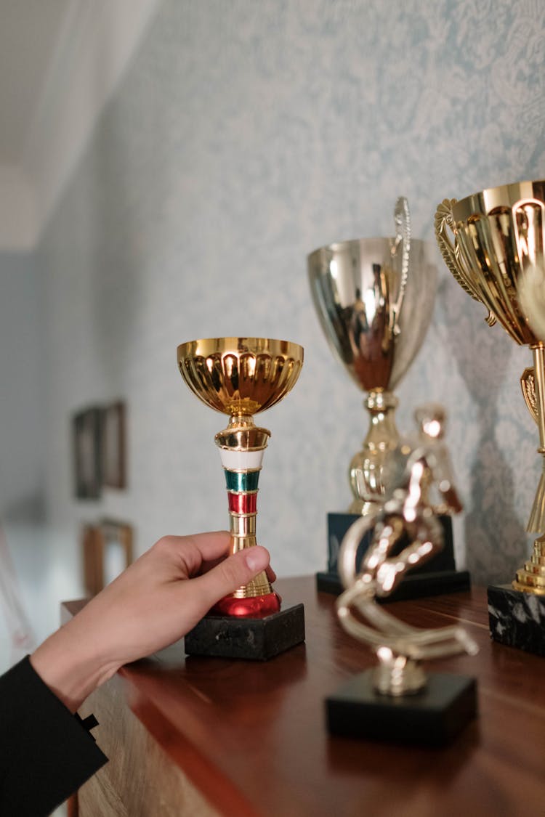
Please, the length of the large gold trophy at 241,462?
0.213 m end to end.

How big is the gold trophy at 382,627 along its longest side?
Estimated 0.171 m.

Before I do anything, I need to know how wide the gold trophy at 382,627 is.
Something like 0.073 m.

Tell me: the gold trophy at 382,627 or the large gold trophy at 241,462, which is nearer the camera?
The gold trophy is closer.

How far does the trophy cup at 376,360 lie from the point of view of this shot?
Around 0.912 m.

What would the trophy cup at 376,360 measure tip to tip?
Around 0.322 m long.

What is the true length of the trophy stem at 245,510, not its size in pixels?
About 0.133 m.

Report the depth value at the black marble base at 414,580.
The black marble base at 414,580 sits about 0.826 m away.

